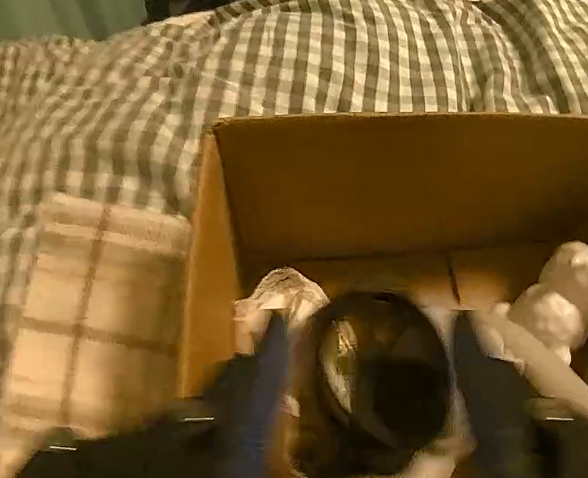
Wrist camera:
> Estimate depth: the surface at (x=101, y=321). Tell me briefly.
Roughly 21.5 cm.
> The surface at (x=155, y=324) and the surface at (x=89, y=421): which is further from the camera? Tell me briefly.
The surface at (x=155, y=324) is more distant.
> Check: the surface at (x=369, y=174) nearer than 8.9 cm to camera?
no
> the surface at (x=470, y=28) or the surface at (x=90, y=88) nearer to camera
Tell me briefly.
The surface at (x=90, y=88) is nearer.
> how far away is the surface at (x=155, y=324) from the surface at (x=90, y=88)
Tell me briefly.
Roughly 19.9 cm.
